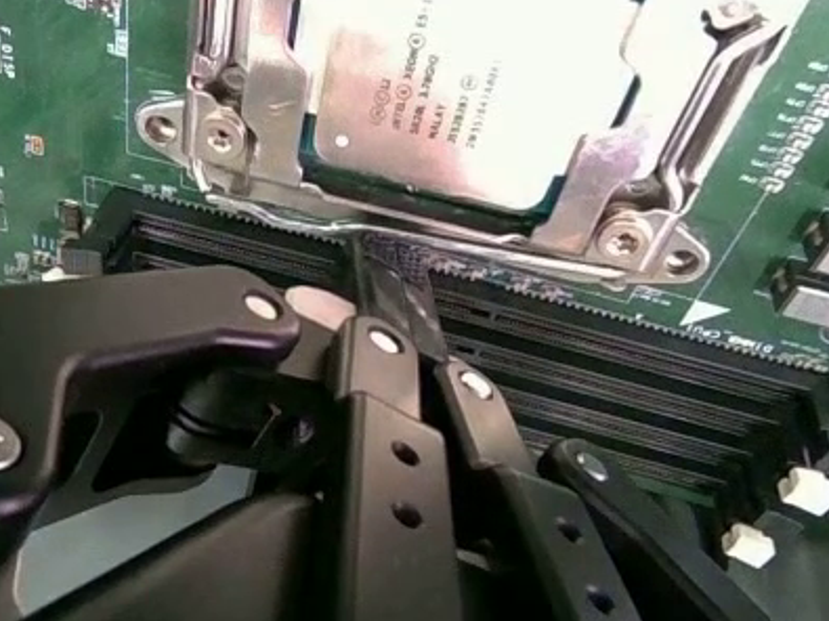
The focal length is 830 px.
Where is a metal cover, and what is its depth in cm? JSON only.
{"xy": [481, 19], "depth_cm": 11.5}
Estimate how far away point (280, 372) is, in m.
0.111
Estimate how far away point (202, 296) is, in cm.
10.8
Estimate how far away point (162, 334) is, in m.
0.096
